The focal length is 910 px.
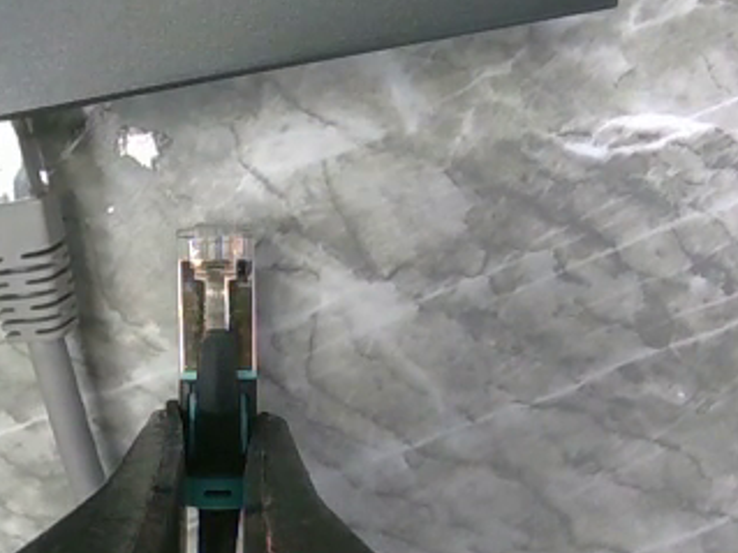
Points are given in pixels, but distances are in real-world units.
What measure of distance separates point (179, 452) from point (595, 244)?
0.074 meters

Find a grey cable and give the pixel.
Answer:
(21, 237)

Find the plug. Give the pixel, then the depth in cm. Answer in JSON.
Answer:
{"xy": [216, 264], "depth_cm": 13.6}

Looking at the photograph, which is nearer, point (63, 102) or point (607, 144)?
point (63, 102)

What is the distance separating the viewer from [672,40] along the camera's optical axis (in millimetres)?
144

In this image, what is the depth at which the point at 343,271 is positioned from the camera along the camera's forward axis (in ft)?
0.490

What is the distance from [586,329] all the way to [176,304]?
0.221 feet

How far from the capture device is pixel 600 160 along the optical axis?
0.484 feet

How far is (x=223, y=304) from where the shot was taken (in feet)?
0.449

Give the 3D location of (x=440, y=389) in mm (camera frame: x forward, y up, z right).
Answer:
(155, -19, 12)

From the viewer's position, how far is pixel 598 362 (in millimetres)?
155

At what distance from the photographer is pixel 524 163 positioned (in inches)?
5.78

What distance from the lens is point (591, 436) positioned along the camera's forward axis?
0.159 metres

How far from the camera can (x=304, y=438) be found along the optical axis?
6.14 inches

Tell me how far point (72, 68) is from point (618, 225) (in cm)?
8.7

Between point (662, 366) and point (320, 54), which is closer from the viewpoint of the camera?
point (320, 54)

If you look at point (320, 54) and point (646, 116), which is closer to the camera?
point (320, 54)

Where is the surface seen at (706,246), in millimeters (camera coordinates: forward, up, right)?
(152, 5, 53)

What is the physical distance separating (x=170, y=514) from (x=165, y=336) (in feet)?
0.183
